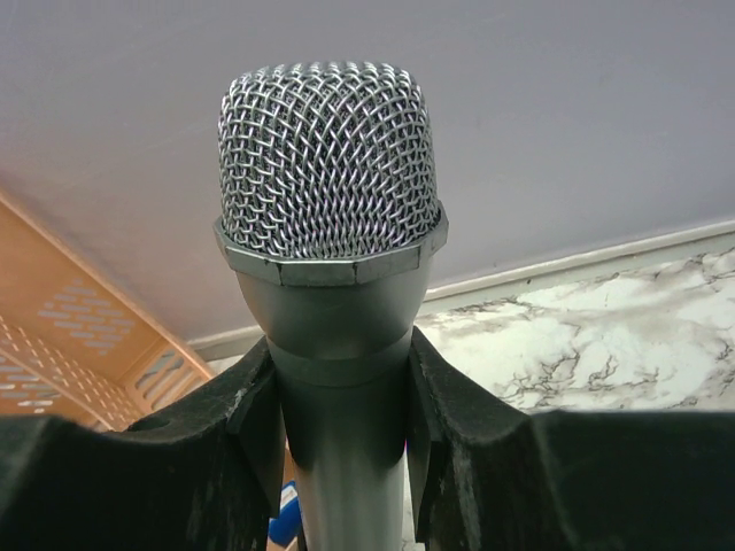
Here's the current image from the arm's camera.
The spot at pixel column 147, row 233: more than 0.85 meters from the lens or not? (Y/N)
N
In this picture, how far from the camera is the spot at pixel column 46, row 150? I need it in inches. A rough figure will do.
about 14 inches
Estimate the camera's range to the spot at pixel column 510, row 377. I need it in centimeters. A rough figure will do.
about 38 centimeters
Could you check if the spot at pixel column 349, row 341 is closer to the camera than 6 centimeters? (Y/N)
N
